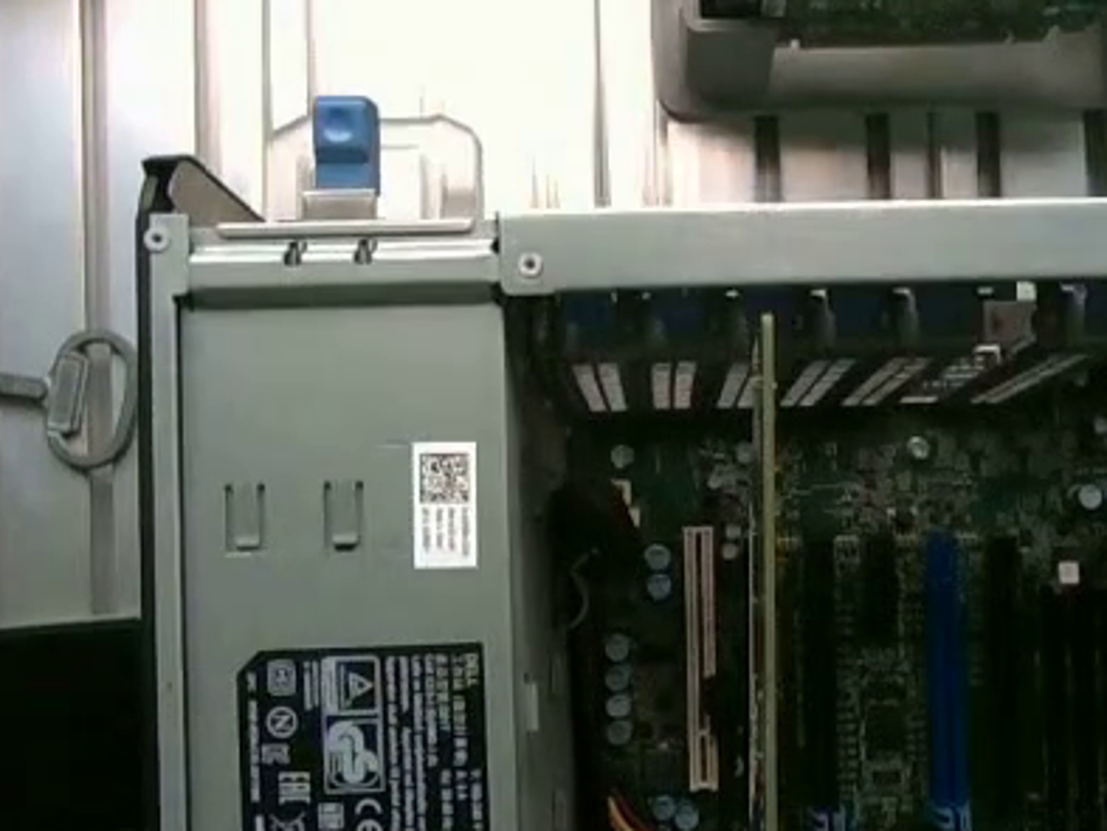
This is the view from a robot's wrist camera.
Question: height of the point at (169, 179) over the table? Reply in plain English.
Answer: Its height is 6.5 inches.

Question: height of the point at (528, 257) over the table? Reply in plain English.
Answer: It's 6.6 inches up.

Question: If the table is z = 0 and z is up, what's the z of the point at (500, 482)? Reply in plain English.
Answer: It's 6.4 inches up.

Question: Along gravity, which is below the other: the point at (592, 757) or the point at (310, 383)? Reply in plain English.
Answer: The point at (592, 757) is lower.

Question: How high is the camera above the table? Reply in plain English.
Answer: It's 15.4 inches up.

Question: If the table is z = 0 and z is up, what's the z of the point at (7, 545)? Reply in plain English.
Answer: Its height is 0.0 inches.

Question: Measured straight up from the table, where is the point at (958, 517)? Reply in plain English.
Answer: It's 0.7 inches up.

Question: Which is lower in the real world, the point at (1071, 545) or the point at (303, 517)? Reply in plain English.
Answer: It's the point at (1071, 545).

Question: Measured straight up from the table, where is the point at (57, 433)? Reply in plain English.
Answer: Its height is 0.0 inches.

